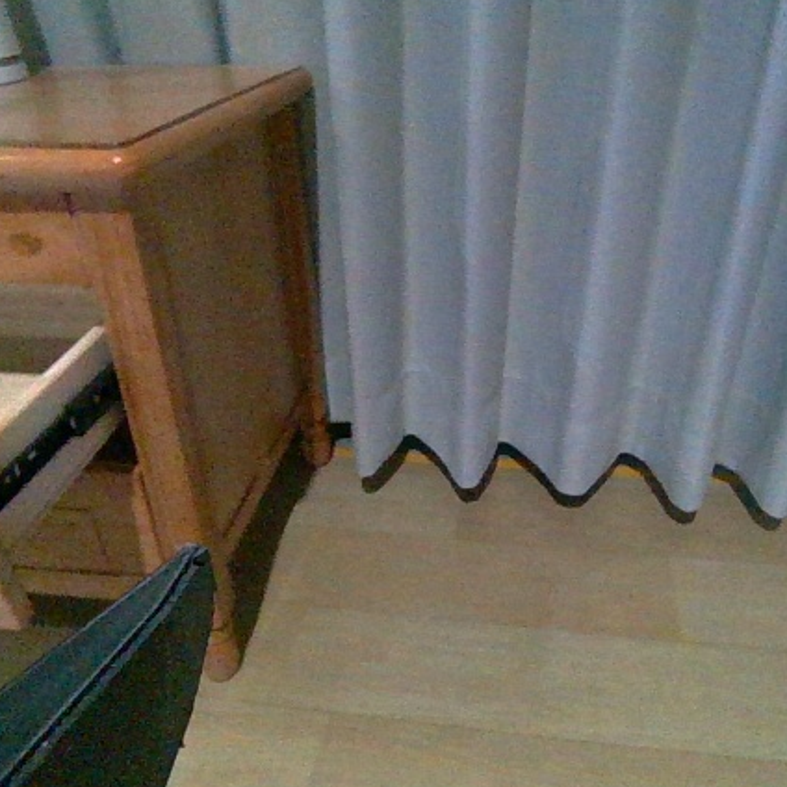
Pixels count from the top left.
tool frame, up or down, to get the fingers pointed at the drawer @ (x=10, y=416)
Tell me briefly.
It's down.
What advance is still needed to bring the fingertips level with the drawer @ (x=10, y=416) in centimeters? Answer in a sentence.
In the pointing direction, the distance still to close between the jaws and the drawer @ (x=10, y=416) is 31.0 centimetres.
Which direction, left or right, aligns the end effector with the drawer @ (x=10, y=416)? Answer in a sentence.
Relative to the gripper, the drawer @ (x=10, y=416) is on the left.
